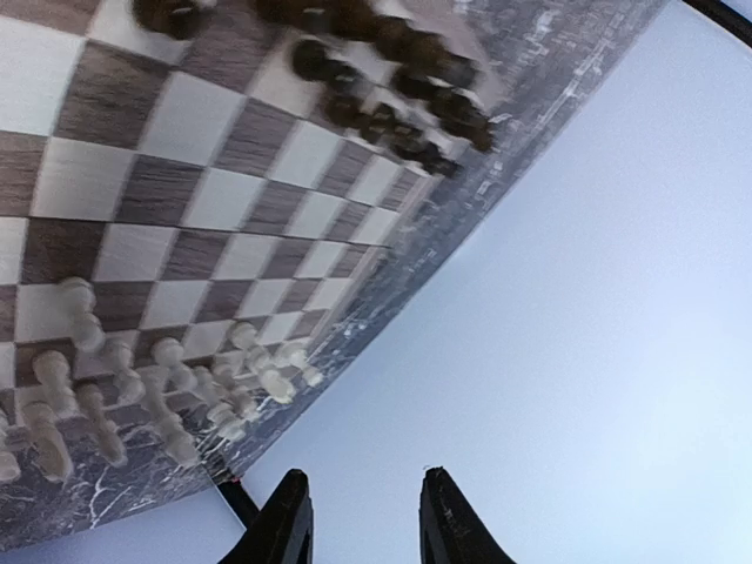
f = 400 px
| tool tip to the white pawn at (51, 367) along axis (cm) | 3.8 |
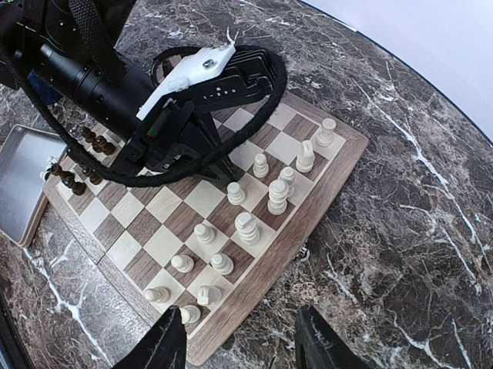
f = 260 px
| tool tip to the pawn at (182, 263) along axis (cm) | 10.6 |
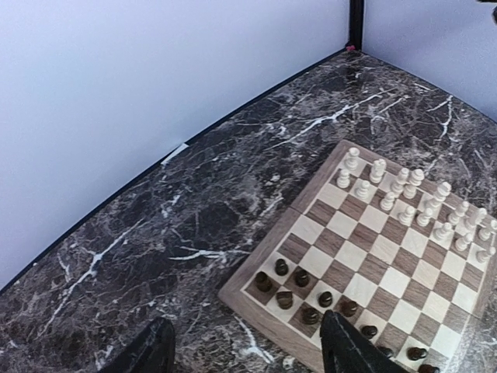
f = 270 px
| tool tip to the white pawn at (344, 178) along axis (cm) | 24.0 |
